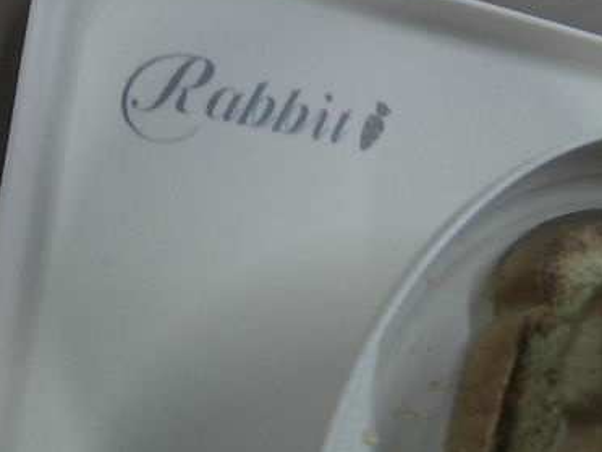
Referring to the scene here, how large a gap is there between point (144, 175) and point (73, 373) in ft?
0.198

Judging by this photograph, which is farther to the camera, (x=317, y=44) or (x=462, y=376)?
(x=317, y=44)

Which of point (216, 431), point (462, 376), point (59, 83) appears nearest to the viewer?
point (462, 376)

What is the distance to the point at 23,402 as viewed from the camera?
208 mm

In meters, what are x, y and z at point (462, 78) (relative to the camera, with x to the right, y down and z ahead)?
(0.056, -0.051, 0.263)

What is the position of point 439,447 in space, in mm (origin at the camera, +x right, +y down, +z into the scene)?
(33, 53, 185)

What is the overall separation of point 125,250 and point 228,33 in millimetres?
74

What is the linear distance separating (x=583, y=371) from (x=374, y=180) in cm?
10.5

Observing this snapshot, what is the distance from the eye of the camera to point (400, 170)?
0.254 m

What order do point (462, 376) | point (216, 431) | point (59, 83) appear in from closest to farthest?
1. point (462, 376)
2. point (59, 83)
3. point (216, 431)

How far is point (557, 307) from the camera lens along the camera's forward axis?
0.175 m

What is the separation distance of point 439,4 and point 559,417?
147 millimetres

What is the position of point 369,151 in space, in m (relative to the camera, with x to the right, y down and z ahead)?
(0.023, -0.025, 0.250)

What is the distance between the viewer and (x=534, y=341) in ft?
0.578

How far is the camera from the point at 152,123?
22.2 cm

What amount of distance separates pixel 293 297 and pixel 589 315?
97 mm

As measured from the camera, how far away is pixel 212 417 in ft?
0.753

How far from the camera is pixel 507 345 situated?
0.589ft

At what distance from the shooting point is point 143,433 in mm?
221

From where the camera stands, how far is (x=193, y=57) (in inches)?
8.90

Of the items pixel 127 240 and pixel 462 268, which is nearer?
pixel 462 268

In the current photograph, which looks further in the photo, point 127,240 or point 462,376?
point 127,240
